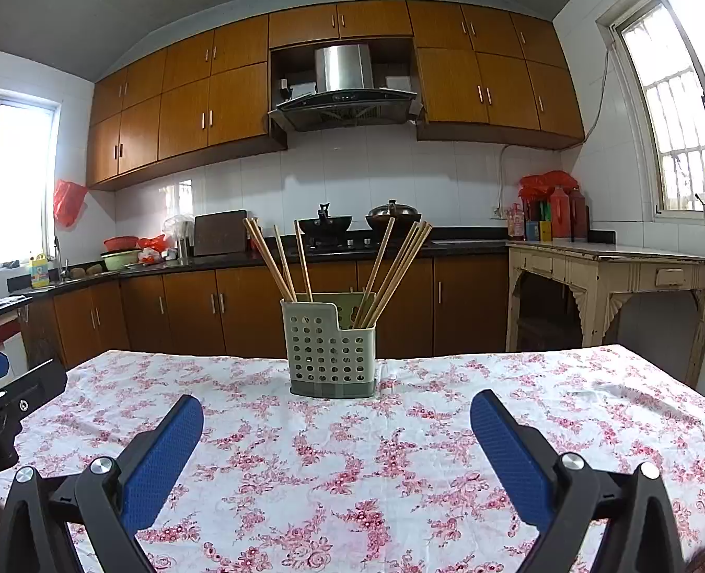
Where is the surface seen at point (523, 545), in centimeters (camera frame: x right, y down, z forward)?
(13.9, 20.0, 16.5)

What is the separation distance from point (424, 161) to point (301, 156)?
32.17 inches

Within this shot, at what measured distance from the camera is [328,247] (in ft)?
5.718

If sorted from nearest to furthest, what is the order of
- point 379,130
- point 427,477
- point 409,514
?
point 409,514, point 427,477, point 379,130

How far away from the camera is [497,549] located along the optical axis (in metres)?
0.167

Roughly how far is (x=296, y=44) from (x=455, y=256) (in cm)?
159.6

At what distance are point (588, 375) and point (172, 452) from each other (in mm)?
583

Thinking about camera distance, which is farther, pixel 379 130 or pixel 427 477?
pixel 379 130

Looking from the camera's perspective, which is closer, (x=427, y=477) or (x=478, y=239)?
(x=427, y=477)

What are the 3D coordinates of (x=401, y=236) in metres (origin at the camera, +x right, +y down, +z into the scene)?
(0.274, -0.281, 1.770)

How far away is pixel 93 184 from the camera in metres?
1.792

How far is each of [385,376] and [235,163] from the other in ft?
6.784

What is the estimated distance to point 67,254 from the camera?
1646 millimetres

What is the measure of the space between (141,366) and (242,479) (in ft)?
1.387

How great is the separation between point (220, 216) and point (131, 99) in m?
1.223

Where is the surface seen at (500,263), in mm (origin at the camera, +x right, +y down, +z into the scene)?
(745, -120, 1505)

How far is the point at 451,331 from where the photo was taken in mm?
1586

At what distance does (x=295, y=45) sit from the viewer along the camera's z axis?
1569 millimetres

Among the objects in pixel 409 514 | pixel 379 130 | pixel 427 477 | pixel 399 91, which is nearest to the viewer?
pixel 409 514

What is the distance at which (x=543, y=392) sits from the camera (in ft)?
1.321

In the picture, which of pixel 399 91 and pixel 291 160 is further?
pixel 291 160

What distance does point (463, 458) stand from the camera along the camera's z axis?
0.949ft

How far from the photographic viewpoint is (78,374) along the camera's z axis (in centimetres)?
46.4
